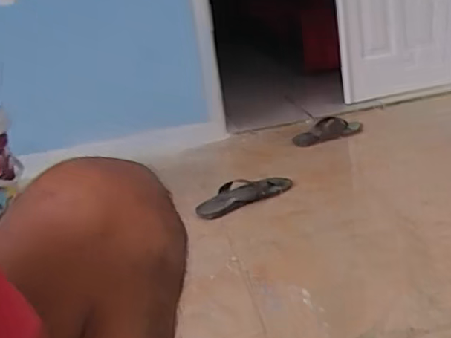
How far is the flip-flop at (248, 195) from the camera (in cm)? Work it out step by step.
Opposite edges: (196, 214), (290, 179)
True size: about 27.9 cm
Size in the image = sqrt((290 - 196)^2 + (214 - 179)^2) = 100 px
Focal length: about 530 px
Distance from the camera = focal length * true size / size in the image = 530 * 27.9 / 100 = 147.9 cm
